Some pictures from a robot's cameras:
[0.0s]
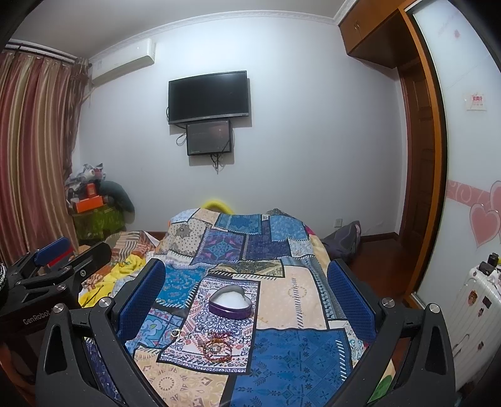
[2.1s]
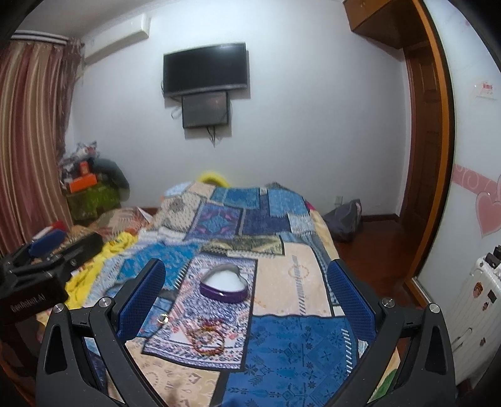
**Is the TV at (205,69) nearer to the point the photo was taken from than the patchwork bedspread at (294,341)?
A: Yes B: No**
B

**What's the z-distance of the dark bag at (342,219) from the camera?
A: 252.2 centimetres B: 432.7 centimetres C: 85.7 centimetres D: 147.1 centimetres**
D

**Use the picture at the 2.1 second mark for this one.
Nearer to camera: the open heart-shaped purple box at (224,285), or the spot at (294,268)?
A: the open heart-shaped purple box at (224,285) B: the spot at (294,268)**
A

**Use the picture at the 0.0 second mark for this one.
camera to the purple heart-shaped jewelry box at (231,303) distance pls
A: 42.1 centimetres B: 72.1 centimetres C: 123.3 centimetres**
A

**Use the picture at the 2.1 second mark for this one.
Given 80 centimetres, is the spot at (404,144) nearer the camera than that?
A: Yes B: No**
B

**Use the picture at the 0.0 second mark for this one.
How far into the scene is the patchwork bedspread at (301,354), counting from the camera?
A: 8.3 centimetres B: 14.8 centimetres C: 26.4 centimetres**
C

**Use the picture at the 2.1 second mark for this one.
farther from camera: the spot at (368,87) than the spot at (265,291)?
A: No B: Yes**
B

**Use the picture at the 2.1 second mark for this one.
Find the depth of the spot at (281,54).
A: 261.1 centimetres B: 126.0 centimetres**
B

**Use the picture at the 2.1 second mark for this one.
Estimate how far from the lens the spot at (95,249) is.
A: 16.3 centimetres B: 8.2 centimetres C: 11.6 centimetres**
C

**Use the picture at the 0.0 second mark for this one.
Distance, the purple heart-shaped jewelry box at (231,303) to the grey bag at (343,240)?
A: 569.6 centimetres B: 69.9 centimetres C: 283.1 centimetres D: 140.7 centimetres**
D

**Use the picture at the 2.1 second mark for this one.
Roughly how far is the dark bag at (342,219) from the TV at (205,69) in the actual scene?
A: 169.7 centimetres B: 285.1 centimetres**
A

